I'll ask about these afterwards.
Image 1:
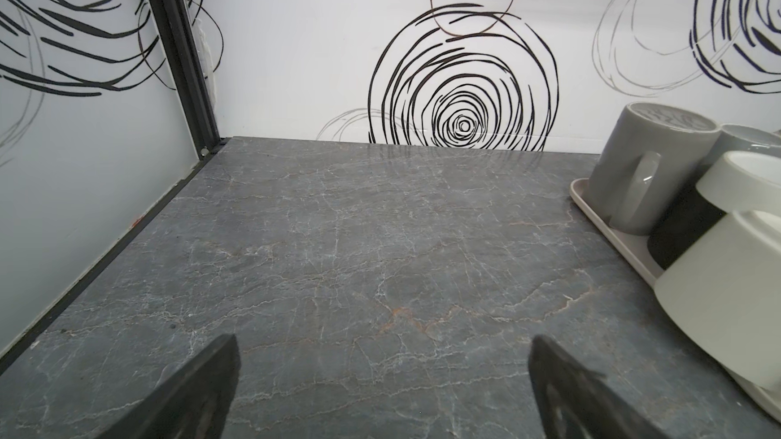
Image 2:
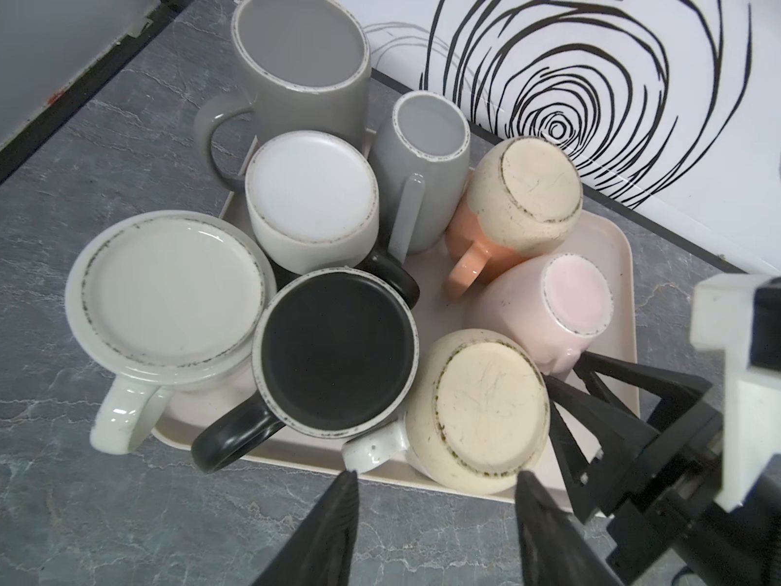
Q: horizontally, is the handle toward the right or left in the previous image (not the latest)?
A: right
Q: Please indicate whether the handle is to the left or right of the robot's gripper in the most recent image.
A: left
